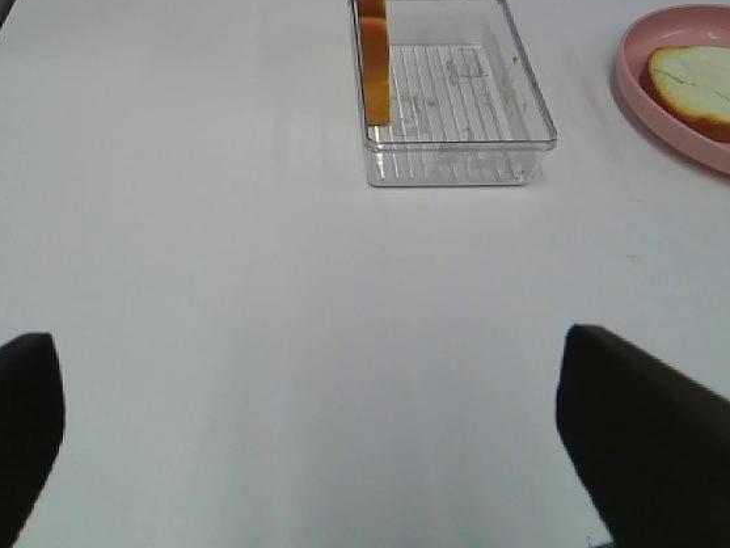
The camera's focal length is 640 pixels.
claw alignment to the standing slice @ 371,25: 4.8 cm to the right, 2.9 cm up.
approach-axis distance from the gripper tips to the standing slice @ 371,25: 36.1 cm.
